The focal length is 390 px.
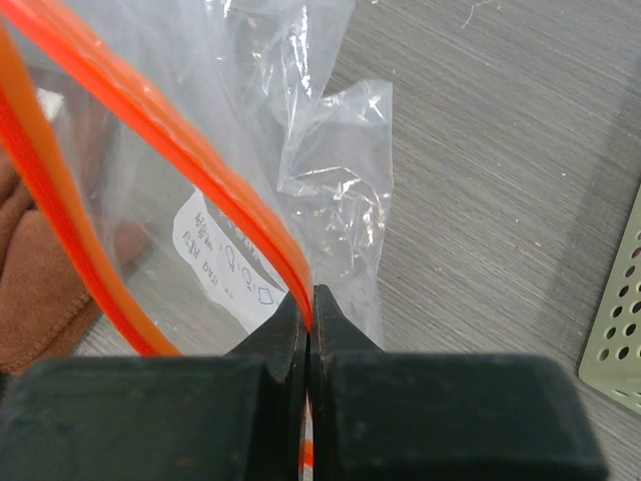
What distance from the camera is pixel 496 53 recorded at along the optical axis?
0.332 meters

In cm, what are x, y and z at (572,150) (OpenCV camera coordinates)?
(20.1, -7.4, 30.4)

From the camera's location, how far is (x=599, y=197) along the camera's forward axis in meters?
0.292

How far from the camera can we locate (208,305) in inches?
10.10

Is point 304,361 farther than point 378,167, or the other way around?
point 378,167

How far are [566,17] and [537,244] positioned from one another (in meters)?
0.224

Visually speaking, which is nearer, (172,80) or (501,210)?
(501,210)

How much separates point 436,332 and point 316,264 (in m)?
0.090

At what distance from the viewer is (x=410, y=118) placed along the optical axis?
30.8cm

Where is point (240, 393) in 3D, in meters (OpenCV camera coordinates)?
(-0.006, 0.013, 0.034)

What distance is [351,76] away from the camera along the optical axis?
318 mm

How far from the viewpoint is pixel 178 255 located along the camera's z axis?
0.266m

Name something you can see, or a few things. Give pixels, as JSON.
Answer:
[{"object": "unsealed zipper", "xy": [200, 160]}]

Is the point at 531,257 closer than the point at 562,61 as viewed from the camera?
Yes

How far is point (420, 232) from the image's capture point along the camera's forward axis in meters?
0.278

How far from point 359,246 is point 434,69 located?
0.557 ft

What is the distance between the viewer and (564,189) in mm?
293

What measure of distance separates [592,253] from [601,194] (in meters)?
0.049
